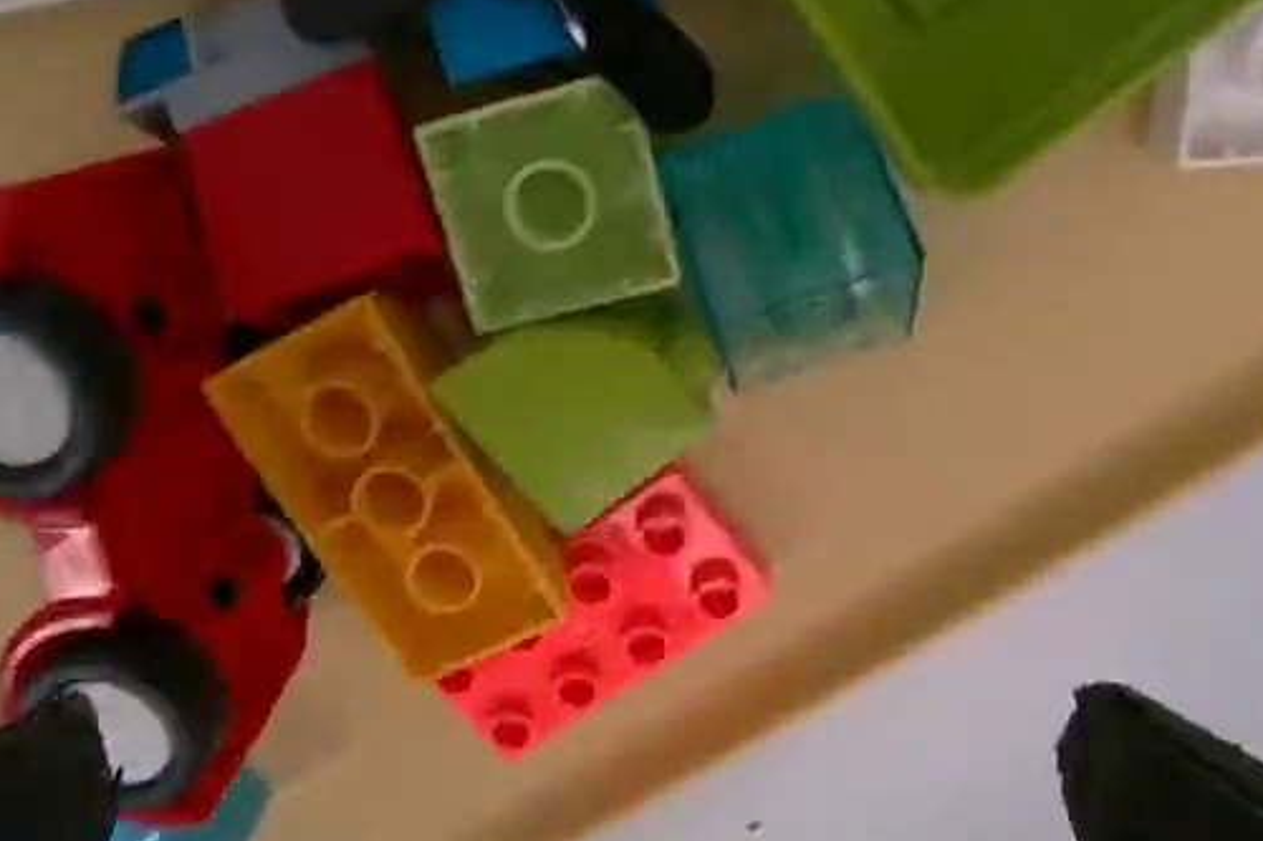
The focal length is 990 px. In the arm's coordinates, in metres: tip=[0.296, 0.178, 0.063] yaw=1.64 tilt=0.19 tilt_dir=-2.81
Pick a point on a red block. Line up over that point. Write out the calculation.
Red block: at (660, 577)
Going straight down, the gripper lands at: (607, 504)
Gap right in the image ≈ 0.009 m
Gap up in the image ≈ -0.024 m
Image right, in the arm's axes = (cos(yaw), sin(yaw)) = (cos(1.64), sin(1.64)) = (-0.069, 0.998)
Image up, in the arm's axes = (-sin(yaw), cos(yaw)) = (-0.998, -0.069)
Move = gap right × image right + gap up × image up = 0.009 × (-0.069, 0.998) + (-0.024) × (-0.998, -0.069) = (0.023, 0.011) m
Goal = tip + move = (0.296, 0.178) + (0.023, 0.011) = (0.319, 0.189) m
Length of the move = √(0.023² + 0.011²) = 0.025 m
Lined up to begin with (within 0.02 m)? 0.025 ≥ 0.02, so no
